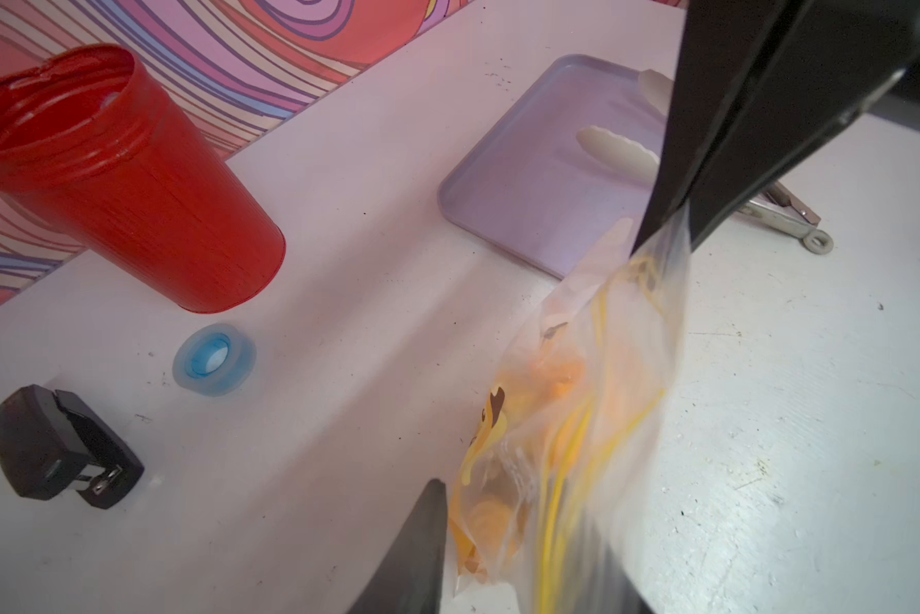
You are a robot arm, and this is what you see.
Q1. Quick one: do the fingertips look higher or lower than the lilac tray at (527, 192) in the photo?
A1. lower

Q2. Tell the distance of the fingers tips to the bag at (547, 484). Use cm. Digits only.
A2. 2.2

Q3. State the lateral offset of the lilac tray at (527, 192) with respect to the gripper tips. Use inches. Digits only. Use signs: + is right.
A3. 1.3

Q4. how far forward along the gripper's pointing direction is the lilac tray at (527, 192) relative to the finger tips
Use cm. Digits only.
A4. 31.1

